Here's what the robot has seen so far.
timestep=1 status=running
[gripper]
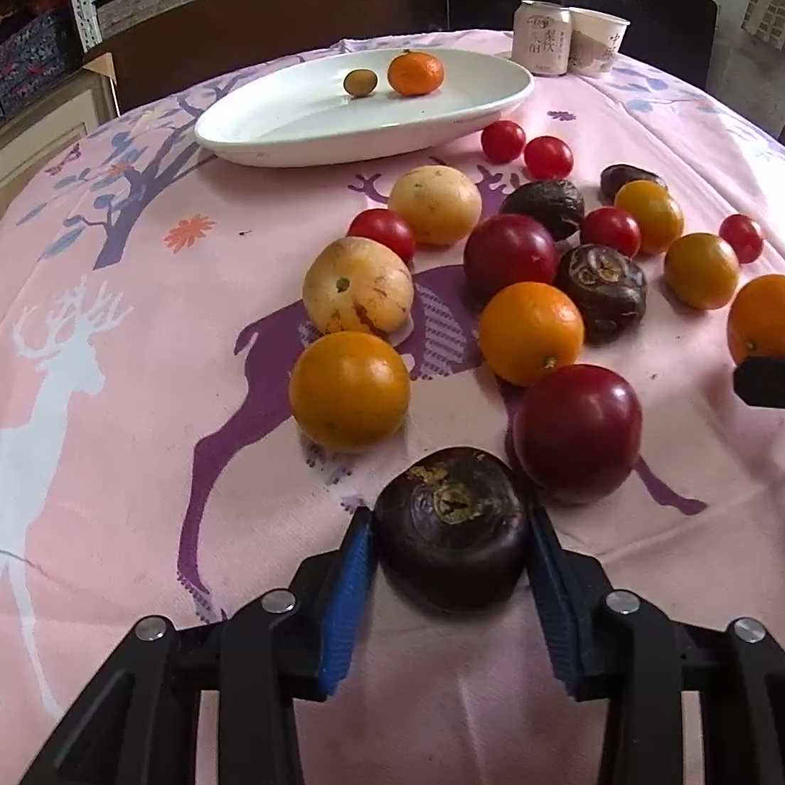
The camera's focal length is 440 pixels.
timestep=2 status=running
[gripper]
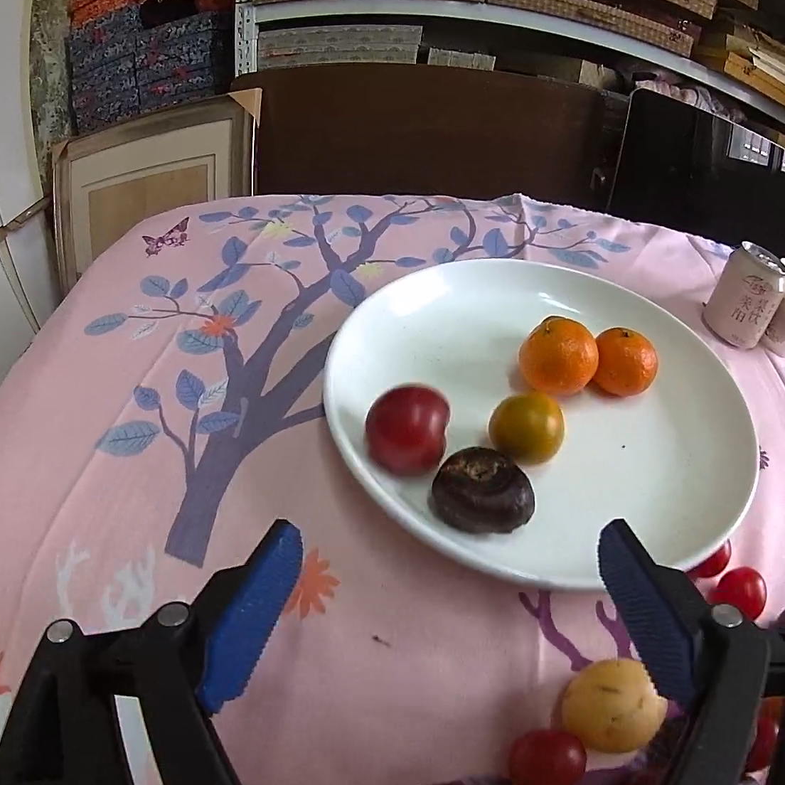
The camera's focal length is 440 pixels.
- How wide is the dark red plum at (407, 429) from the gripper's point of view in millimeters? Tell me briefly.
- Roughly 36 mm.
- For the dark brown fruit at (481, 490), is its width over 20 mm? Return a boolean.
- True
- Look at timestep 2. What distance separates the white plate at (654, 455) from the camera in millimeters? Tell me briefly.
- I'd estimate 236 mm.
